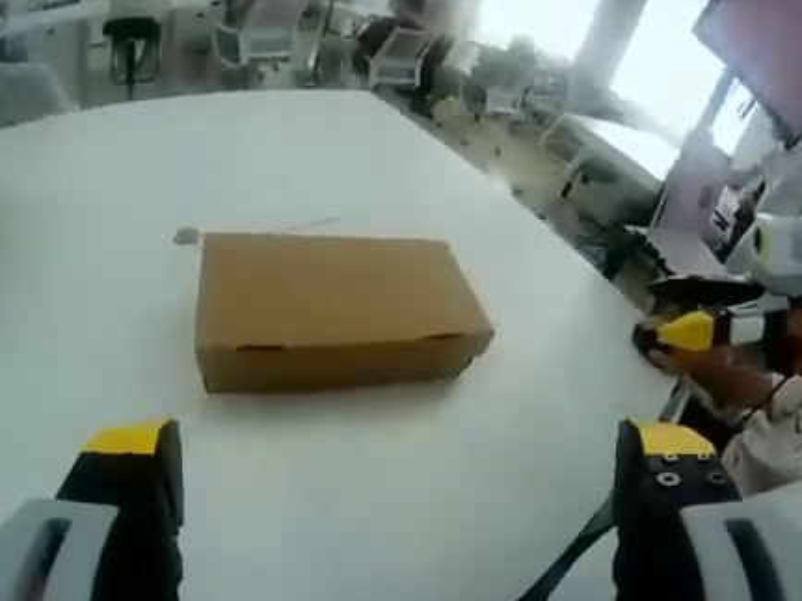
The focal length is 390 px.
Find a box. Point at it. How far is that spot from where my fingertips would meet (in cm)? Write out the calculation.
Where the fingertips would meet: at (383, 407), depth ~ 12.4 cm
Box: at (298, 313), depth ~ 36.0 cm
Ahead = object depth - fingertip depth = 36.0 - 12.4 = 23.6 cm
Right of the fingertips ~ -8.4 cm
Down from the fingertips ~ 0.4 cm
Total distance = sqrt(ahead**2 + right**2 + down**2) = sqrt(23.6**2 + (-8.4)**2 + 0.4**2) = 25.1 cm
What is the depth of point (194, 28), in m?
2.163
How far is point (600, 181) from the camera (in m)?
2.115
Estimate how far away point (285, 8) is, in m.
2.023
